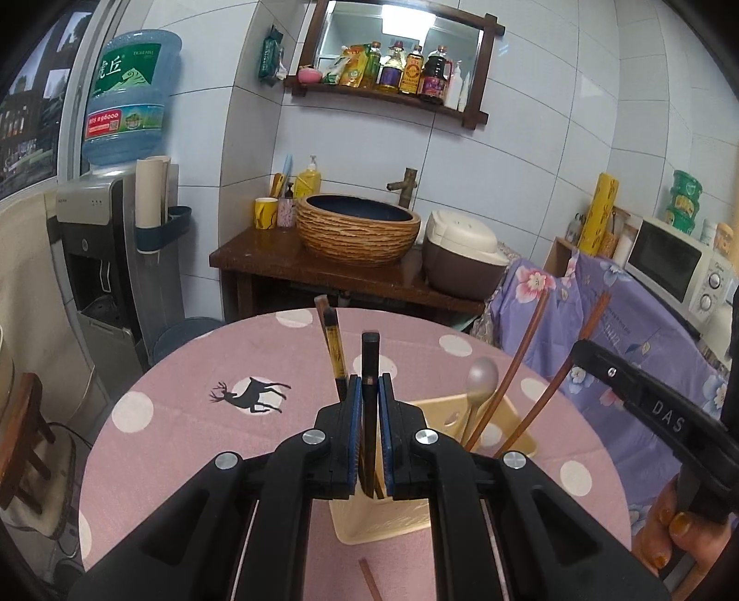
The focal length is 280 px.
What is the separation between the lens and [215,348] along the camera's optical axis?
1.352 ft

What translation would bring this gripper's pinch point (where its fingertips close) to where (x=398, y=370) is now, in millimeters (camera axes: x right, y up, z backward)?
(47, -65, -333)

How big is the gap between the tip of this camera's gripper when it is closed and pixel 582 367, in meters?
0.142

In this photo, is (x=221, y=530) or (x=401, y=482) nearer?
(x=221, y=530)

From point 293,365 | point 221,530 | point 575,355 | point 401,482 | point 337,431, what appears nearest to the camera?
point 221,530

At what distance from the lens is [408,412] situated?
95 millimetres

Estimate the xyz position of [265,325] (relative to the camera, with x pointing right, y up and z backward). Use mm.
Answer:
(-191, -27, -492)

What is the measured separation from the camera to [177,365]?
359 millimetres

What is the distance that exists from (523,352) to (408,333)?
0.351m

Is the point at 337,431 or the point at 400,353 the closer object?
the point at 337,431

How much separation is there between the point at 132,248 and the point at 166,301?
0.271 meters

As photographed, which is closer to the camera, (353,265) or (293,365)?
(293,365)

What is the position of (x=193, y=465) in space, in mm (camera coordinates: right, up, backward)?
(-202, -177, -242)

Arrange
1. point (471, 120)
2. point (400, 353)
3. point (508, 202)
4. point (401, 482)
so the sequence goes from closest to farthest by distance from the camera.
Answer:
point (401, 482)
point (400, 353)
point (471, 120)
point (508, 202)

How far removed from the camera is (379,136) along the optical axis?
94.9 centimetres

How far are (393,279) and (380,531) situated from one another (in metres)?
0.641

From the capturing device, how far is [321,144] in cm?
96.6

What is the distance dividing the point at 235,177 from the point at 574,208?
1425mm

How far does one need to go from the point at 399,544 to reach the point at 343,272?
2.113 ft

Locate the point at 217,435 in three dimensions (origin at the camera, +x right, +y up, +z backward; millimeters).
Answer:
(-188, -154, -288)

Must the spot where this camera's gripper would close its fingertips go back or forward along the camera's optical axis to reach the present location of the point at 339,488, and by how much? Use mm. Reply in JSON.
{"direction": "back", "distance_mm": 67}

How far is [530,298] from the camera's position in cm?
73.4

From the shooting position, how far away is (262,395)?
0.361 meters

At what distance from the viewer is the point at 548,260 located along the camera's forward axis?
1160mm

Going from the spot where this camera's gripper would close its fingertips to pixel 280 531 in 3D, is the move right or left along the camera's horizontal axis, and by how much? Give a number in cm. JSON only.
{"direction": "left", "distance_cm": 1.8}

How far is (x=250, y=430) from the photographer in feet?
1.011

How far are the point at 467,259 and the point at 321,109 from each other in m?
0.815
